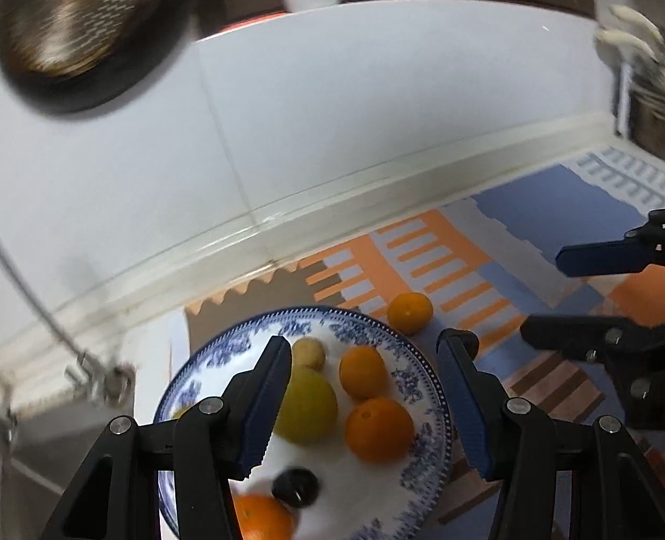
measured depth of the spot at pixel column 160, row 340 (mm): 308
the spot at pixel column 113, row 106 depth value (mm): 221
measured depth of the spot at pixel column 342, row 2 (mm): 278
